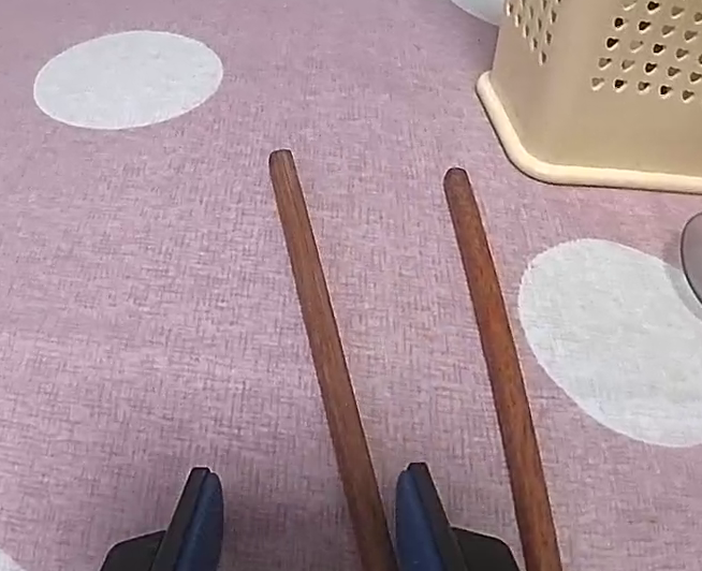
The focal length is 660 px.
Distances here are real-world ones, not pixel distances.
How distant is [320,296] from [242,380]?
0.031 metres

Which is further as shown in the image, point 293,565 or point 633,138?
point 633,138

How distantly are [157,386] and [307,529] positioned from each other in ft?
0.154

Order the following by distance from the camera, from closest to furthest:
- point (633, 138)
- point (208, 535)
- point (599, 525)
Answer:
point (208, 535) < point (599, 525) < point (633, 138)

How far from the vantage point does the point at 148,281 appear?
0.530ft

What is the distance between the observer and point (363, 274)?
0.564ft

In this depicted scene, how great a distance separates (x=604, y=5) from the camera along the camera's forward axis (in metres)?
0.161

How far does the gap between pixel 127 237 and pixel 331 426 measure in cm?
7.7

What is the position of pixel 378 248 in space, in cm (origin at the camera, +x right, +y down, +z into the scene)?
(0.7, -1.0, 17.8)

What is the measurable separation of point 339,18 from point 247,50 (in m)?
0.050

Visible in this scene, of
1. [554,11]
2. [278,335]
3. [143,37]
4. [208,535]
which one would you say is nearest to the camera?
[208,535]

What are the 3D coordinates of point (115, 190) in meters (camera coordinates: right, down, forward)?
(-0.068, -0.028, 0.182)

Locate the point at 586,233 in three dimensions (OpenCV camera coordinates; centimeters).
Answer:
(7.2, -1.6, 19.3)

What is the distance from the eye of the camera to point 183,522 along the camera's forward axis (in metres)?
0.101

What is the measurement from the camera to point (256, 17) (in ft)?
0.853

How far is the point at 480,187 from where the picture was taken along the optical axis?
7.90 inches

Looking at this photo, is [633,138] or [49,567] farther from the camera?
[633,138]

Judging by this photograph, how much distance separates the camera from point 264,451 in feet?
0.445

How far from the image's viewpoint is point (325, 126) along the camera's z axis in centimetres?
21.2

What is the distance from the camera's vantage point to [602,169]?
0.208 metres

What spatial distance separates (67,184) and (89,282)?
42mm

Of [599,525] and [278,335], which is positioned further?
[278,335]

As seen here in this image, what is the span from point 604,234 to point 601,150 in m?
0.030
